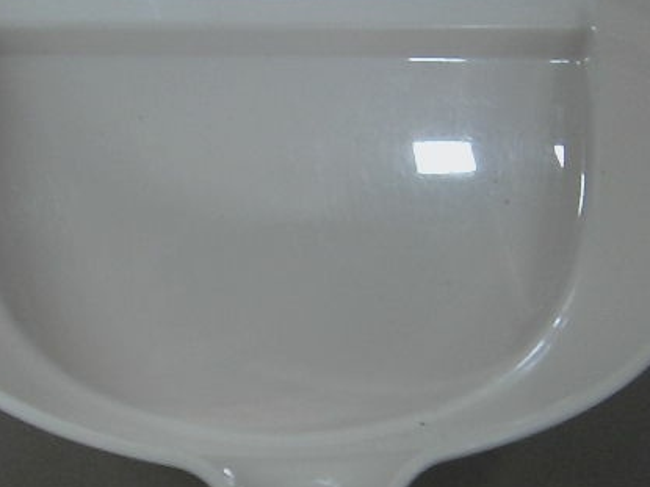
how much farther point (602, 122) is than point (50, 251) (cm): 3.8
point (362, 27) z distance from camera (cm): 26.5
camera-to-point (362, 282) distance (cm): 24.4
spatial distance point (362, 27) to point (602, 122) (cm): 9.2
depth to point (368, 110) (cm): 26.4
